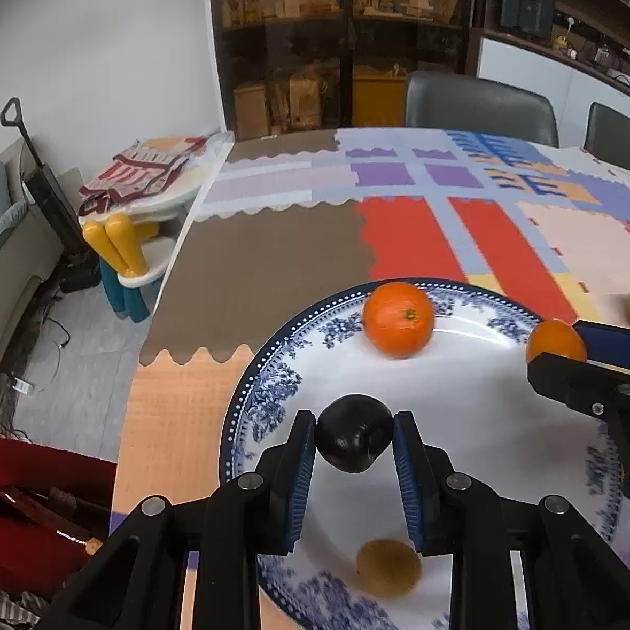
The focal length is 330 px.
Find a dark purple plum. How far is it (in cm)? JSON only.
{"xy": [354, 440], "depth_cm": 11.1}
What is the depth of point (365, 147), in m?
0.40
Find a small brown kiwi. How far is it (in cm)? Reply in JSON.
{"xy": [389, 567], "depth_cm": 10.3}
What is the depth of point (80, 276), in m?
1.23
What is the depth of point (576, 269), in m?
0.25
